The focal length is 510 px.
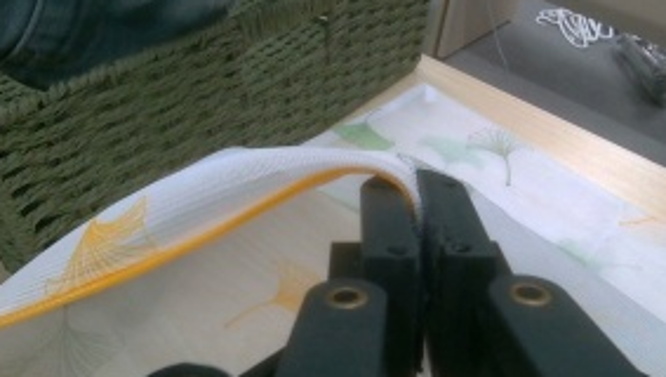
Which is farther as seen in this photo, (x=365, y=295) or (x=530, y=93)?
(x=530, y=93)

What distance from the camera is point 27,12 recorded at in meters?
0.24

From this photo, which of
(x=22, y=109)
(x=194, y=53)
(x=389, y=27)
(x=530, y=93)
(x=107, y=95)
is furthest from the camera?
(x=530, y=93)

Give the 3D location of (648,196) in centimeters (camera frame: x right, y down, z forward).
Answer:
(24.9, 0.7, 38.8)

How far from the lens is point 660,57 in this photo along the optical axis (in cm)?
176.5

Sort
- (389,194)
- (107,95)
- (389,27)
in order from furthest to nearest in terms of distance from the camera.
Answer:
(389,27) > (107,95) > (389,194)

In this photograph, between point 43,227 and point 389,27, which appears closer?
point 43,227

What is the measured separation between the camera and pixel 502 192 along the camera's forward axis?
37.6 centimetres

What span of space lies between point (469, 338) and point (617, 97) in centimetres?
201.5

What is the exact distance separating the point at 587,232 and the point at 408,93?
196 mm

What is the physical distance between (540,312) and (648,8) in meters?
1.59

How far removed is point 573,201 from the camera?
1.230 feet

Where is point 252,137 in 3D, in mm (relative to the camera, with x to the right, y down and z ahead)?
(-53, -34, 347)

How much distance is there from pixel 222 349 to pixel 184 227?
0.15 metres

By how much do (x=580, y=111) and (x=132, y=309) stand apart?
1739 millimetres

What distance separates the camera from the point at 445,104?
1.492 feet

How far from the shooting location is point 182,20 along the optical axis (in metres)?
0.27

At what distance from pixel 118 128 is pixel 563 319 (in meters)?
0.24

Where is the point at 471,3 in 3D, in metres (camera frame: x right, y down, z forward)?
(0.490, -0.651, 1.763)

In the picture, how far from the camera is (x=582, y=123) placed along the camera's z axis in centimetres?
164.7

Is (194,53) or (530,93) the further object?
(530,93)

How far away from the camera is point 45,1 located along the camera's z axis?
23.4 cm

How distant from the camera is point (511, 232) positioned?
34.3cm
